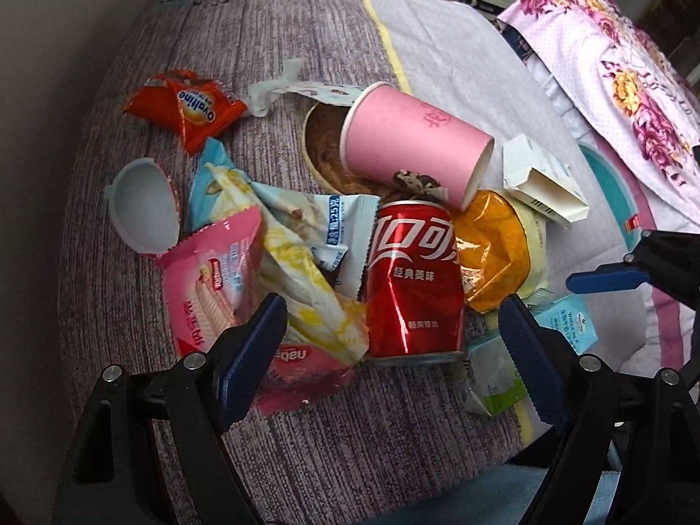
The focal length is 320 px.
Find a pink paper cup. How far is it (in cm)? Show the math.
Position in the image: (397, 141)
Edges: (396, 186), (433, 105)
Apparent size = sqrt((433 - 396)^2 + (186 - 105)^2) = 89 px
Physical size: about 5.7 cm
Depth = focal length * physical size / apparent size = 320 * 5.7 / 89 = 20.5 cm
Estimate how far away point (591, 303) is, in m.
0.270
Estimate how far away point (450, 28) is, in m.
0.416
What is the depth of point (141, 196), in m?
0.167
